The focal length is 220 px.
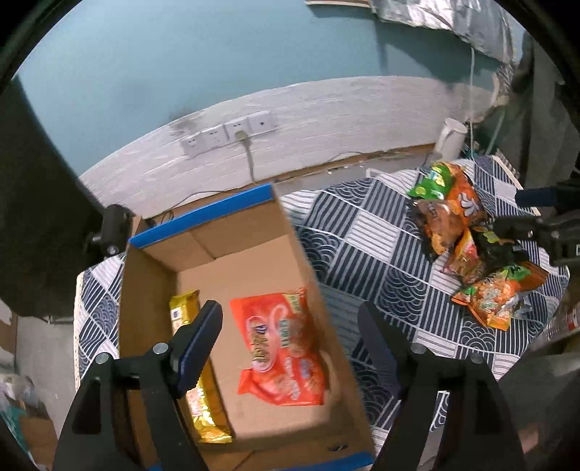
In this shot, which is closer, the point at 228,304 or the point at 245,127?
the point at 228,304

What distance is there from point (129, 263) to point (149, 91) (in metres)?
0.60

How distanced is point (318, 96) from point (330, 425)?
867 millimetres

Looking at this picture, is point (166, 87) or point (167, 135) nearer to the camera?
point (166, 87)

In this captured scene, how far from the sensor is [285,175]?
36.42 inches

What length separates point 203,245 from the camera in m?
0.31

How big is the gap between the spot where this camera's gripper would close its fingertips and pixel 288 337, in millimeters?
130

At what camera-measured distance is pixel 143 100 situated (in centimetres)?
48.9

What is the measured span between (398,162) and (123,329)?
113.3 cm

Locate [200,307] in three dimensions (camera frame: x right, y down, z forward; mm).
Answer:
(-133, 95, 309)

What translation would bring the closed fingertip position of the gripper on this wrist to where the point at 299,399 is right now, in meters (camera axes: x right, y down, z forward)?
(0.011, 0.126, 0.060)

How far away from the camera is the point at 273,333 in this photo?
246 millimetres

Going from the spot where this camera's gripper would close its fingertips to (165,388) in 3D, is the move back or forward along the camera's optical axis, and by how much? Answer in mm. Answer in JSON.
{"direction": "back", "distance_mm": 79}

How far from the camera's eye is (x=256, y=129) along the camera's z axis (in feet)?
2.35

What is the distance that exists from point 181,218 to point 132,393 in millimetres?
226

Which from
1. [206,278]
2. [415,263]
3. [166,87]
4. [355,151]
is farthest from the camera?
[355,151]

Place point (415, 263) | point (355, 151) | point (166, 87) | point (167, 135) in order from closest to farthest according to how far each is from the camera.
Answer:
1. point (415, 263)
2. point (166, 87)
3. point (167, 135)
4. point (355, 151)

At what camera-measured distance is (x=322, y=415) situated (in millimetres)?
207

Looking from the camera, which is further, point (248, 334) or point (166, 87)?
point (166, 87)

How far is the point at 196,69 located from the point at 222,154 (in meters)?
0.35

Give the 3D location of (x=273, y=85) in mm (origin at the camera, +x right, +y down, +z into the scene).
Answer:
(-48, -517, 590)

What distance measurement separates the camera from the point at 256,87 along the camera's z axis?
58.3 centimetres

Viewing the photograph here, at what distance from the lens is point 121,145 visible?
0.58 meters

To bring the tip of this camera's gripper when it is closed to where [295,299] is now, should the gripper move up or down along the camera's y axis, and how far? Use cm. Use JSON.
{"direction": "down", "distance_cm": 3.3}

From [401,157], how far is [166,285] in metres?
1.10

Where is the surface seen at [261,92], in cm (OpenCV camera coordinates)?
(-9.0, -49.9, 60.2)

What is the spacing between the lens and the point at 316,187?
90.1cm
